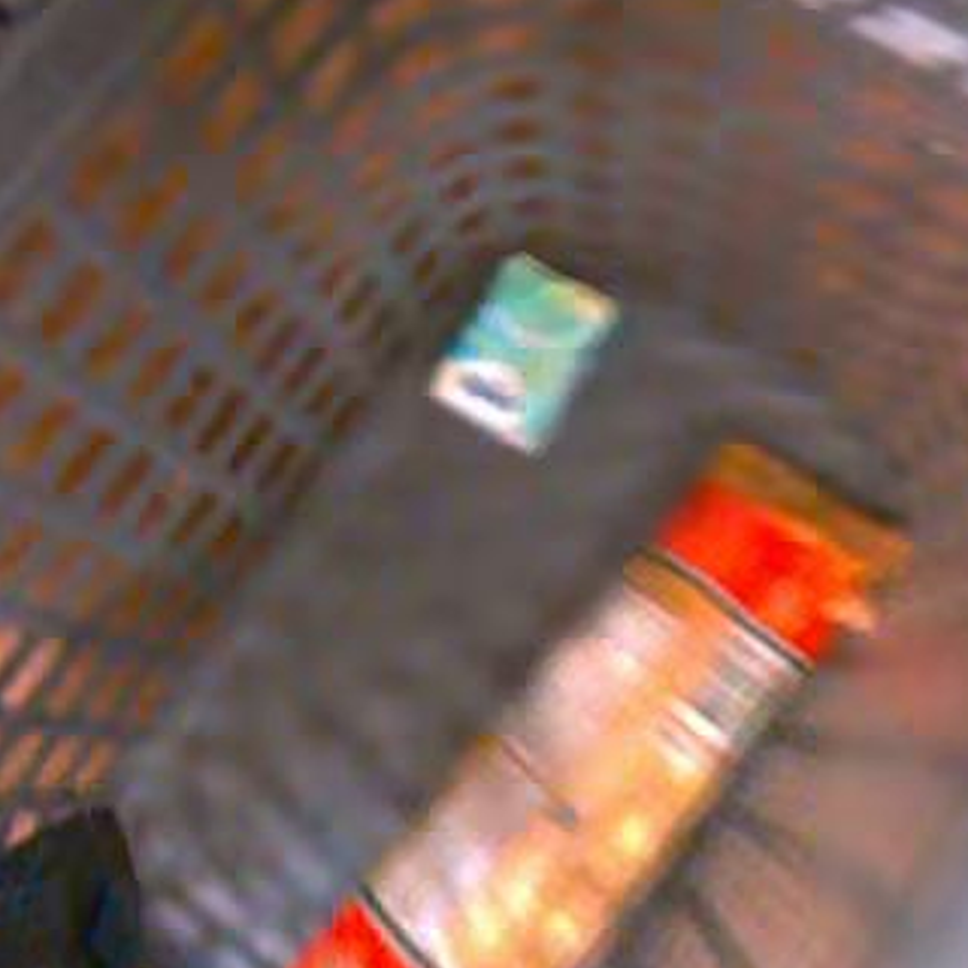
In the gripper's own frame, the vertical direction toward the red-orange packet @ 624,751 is down.
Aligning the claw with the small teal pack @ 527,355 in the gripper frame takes 4 centimetres left and 6 centimetres down.
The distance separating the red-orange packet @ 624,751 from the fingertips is 28 centimetres.
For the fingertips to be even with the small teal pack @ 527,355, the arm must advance 34 centimetres.
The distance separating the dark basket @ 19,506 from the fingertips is 27 centimetres.
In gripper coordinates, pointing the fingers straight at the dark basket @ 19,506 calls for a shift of 18 centimetres left and 6 centimetres down.
